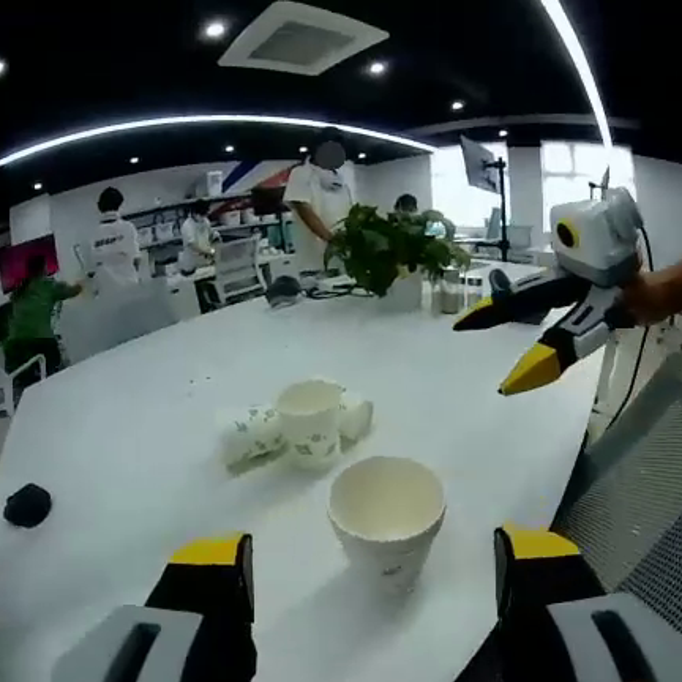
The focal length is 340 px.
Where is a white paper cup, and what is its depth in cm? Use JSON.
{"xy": [319, 434], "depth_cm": 33.3}
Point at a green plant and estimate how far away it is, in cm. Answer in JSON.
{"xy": [379, 248], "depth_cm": 78.9}
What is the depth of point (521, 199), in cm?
471.2
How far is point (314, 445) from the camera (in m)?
0.338
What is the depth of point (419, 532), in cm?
16.9
